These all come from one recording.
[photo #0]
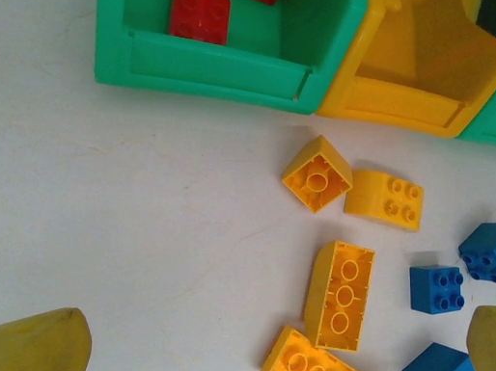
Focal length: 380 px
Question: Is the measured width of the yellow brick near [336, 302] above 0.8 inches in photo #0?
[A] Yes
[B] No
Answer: [A] Yes

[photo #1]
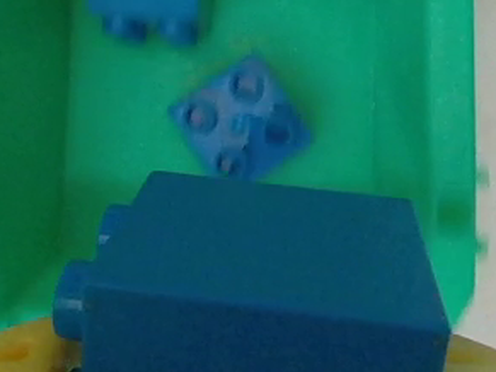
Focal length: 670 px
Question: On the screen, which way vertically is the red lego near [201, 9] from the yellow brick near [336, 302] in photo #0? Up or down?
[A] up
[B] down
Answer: [A] up

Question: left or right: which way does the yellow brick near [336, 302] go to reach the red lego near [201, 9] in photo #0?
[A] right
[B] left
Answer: [B] left

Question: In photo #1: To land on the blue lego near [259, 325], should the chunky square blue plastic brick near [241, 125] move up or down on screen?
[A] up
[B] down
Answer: [B] down

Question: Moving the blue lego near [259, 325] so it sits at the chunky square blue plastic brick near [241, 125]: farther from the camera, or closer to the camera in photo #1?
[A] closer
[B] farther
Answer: [B] farther

